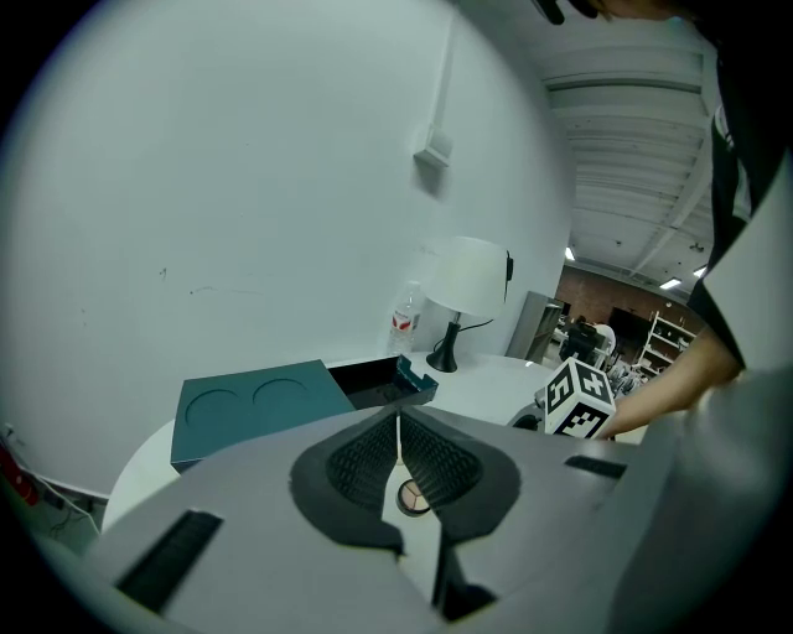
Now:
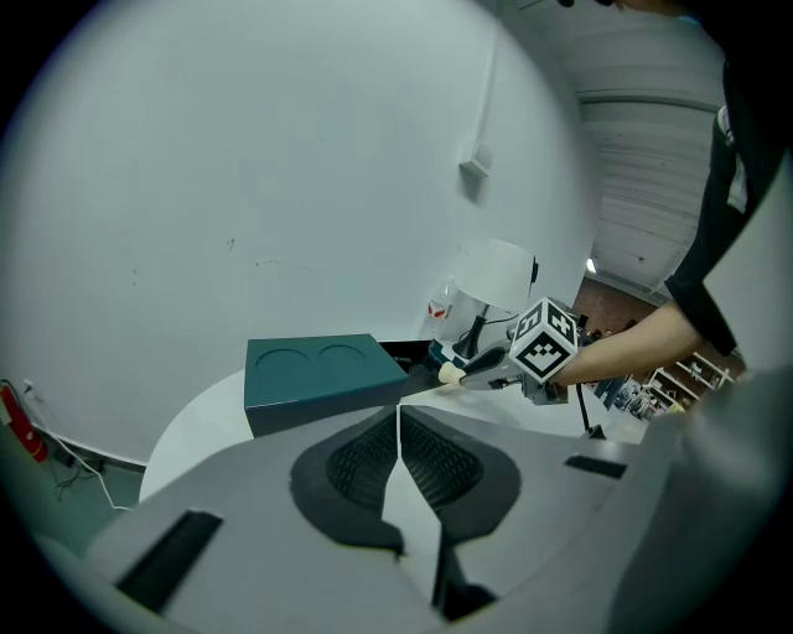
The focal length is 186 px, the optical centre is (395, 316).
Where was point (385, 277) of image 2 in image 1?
[337, 291]
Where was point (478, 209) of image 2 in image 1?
[440, 204]
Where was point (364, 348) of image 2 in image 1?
[308, 380]
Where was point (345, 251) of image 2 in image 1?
[284, 268]
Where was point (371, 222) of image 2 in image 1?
[311, 230]
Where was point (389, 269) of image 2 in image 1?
[340, 281]
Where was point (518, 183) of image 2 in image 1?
[484, 174]
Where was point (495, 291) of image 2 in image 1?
[466, 295]
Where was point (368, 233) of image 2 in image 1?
[309, 243]
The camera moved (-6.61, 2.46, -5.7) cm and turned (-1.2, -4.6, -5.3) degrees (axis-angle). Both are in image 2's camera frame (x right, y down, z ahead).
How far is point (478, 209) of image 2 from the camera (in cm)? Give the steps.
In image 1: (440, 204)
Lens distortion: too large to triangulate
Depth by eye: about 50.8 cm
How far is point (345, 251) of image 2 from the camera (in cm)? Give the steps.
In image 1: (284, 268)
Lens distortion: too large to triangulate
Depth by eye: about 39.5 cm
